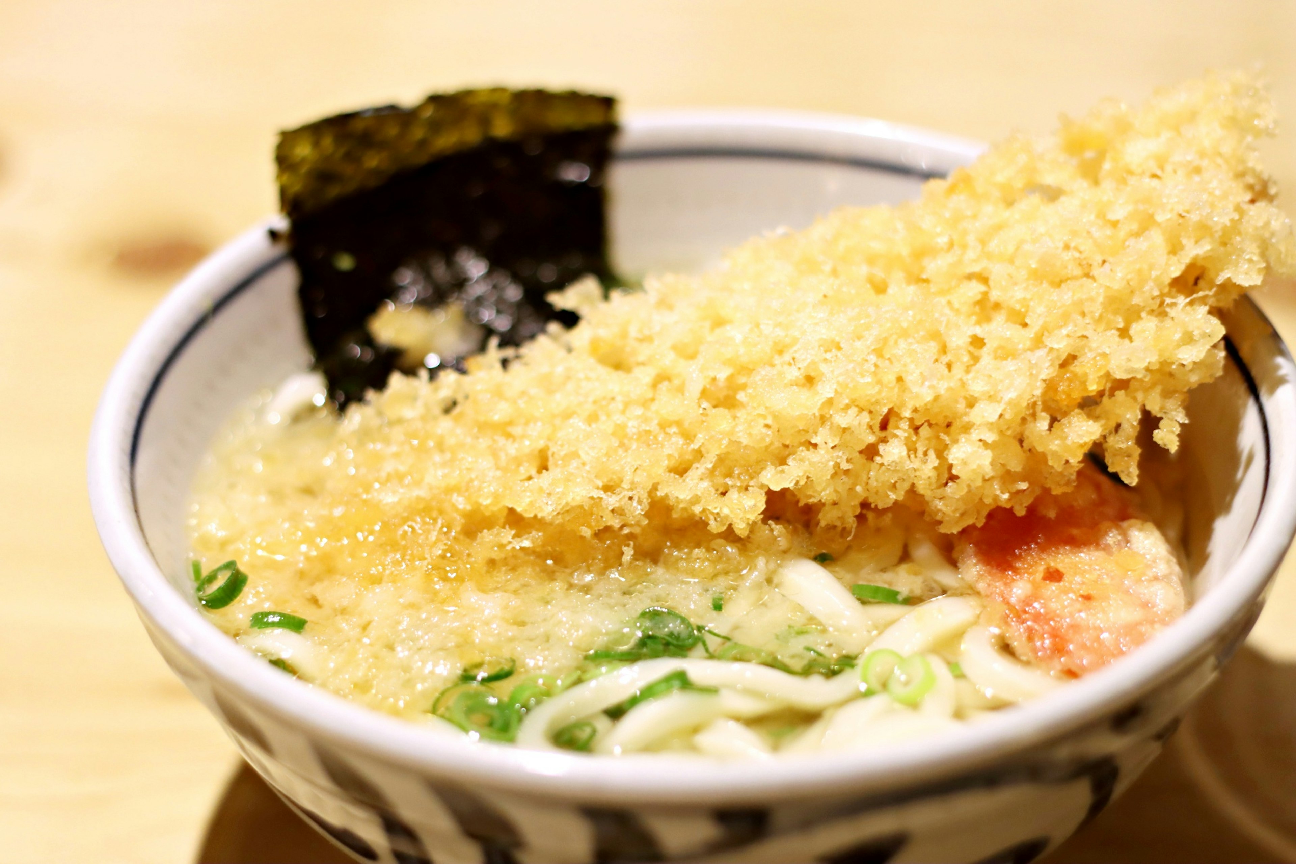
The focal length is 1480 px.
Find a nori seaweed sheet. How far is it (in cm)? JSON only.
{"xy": [442, 217], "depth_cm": 25.9}
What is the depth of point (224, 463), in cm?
22.1
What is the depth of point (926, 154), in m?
0.243
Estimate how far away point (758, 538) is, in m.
0.193
